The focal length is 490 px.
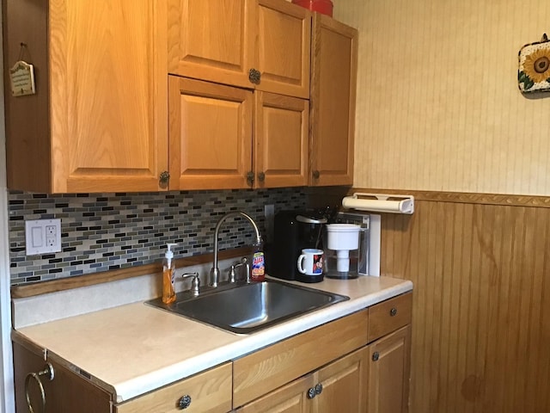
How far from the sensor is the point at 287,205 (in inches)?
99.3

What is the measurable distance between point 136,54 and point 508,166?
4.73ft

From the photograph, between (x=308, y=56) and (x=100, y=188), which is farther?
(x=308, y=56)

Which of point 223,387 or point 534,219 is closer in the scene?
point 223,387

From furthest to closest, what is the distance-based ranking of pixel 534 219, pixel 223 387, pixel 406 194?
pixel 406 194
pixel 534 219
pixel 223 387

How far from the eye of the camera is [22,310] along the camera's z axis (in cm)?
154

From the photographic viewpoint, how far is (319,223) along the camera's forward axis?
2193 mm

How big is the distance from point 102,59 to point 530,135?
155 cm

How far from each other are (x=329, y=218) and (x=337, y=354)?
0.76 metres

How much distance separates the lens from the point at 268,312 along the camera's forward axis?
2135 millimetres

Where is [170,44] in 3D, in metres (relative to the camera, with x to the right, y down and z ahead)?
(-0.33, -0.52, 1.55)

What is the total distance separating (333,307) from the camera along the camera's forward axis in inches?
70.1

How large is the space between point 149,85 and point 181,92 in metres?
0.12

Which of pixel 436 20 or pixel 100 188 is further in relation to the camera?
pixel 436 20

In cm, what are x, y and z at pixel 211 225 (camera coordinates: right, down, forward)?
(-27, 8, 212)

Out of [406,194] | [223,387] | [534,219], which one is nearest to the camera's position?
[223,387]

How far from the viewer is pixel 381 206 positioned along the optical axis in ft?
7.18

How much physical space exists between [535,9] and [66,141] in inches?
67.8

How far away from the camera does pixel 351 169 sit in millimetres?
2375

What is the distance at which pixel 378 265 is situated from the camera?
7.63 ft

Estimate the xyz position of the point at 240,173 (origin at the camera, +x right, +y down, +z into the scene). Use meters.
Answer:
(-0.13, -0.12, 1.82)

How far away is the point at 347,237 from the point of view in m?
2.21

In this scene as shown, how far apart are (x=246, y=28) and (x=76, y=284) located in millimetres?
1084
